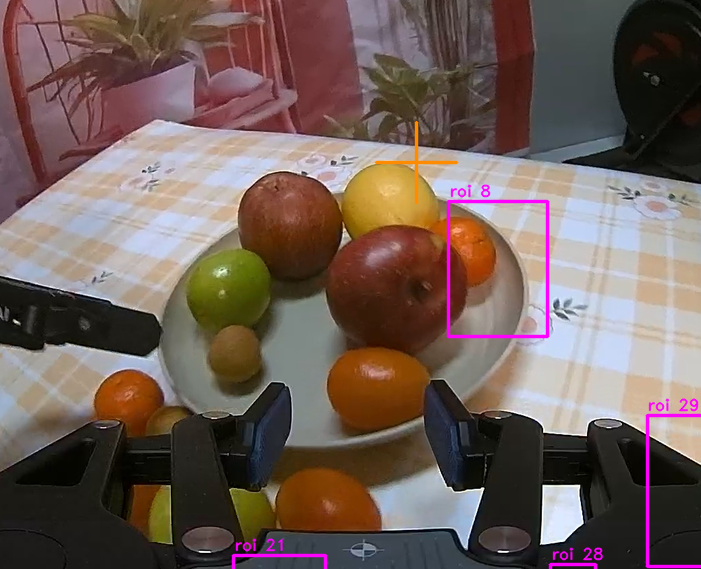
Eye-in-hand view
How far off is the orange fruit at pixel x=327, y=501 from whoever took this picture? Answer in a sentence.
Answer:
The range from the camera to the orange fruit at pixel x=327, y=501 is 16.3 centimetres.
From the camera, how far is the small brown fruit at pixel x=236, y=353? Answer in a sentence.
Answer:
Measured from the camera, the small brown fruit at pixel x=236, y=353 is 23.6 centimetres away.
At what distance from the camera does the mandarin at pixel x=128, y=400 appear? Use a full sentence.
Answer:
The distance from the camera to the mandarin at pixel x=128, y=400 comes out to 22.2 centimetres.
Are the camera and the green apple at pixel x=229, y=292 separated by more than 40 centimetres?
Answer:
no
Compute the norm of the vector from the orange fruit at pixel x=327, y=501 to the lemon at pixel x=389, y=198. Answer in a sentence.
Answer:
The 3D distance between the orange fruit at pixel x=327, y=501 and the lemon at pixel x=389, y=198 comes to 17.0 centimetres.
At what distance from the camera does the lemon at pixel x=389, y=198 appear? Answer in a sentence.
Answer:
The camera sees the lemon at pixel x=389, y=198 at a depth of 27.6 centimetres.
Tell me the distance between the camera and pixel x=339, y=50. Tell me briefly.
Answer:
Pixel x=339, y=50 lies at roughly 74.5 centimetres from the camera.
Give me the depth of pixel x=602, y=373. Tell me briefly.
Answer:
The depth of pixel x=602, y=373 is 21.9 centimetres.
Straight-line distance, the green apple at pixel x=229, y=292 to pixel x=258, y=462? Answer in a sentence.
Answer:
A straight line from the green apple at pixel x=229, y=292 to pixel x=258, y=462 would be 16.6 centimetres long.
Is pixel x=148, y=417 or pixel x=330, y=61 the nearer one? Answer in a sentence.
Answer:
Between pixel x=330, y=61 and pixel x=148, y=417, the nearer to the camera turns out to be pixel x=148, y=417.
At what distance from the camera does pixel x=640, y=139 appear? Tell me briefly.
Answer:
The scene depth at pixel x=640, y=139 is 118.1 centimetres.
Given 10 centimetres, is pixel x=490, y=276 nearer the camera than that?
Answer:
no
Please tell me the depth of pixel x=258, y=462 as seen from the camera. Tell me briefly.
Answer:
The distance from the camera to pixel x=258, y=462 is 9.7 centimetres.
